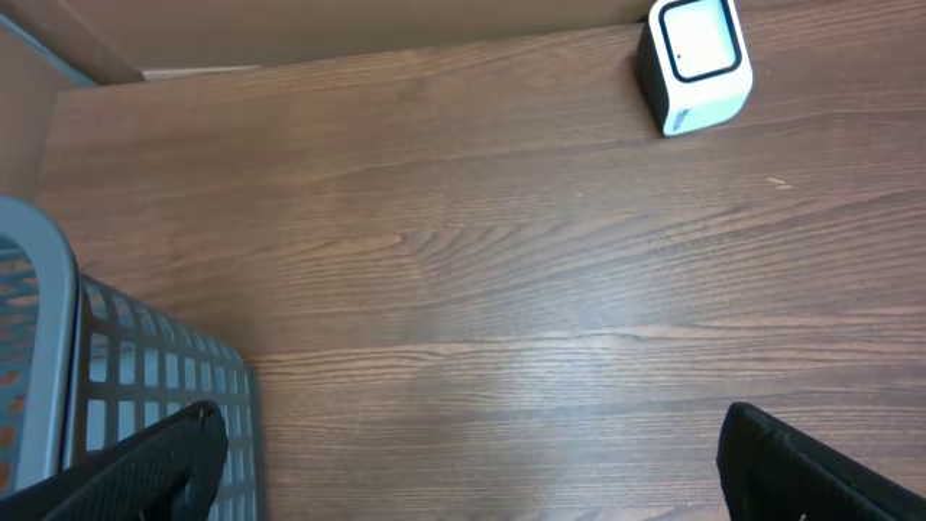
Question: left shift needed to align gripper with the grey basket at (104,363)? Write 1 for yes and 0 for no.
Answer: 1

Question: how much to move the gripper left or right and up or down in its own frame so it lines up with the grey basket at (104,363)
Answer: left: 8.2 inches, down: 3.9 inches

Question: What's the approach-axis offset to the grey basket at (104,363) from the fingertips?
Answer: 5.7 inches

